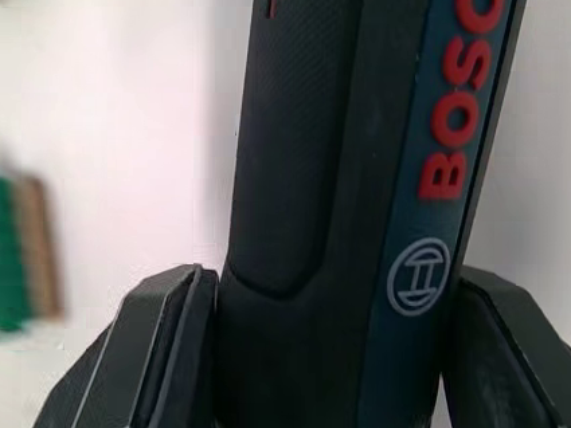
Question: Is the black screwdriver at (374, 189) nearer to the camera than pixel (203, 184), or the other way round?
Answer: black screwdriver at (374, 189)

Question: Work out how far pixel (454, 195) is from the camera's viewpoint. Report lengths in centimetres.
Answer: 6.9

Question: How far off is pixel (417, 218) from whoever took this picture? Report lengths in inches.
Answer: 2.6

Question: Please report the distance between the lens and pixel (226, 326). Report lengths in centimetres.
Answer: 7.8

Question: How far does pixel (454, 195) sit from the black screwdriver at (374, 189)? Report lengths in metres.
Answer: 0.012

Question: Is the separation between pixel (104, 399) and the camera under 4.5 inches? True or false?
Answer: True.

